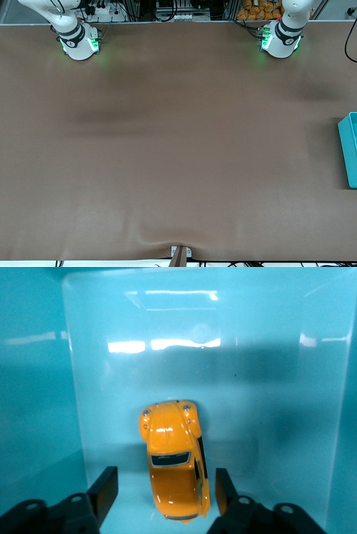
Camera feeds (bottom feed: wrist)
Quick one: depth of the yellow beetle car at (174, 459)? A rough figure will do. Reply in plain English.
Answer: Close to 0.16 meters.
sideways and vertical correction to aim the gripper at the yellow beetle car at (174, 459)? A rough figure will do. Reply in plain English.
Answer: Shift it 0.01 meters to the right and 0.02 meters up.
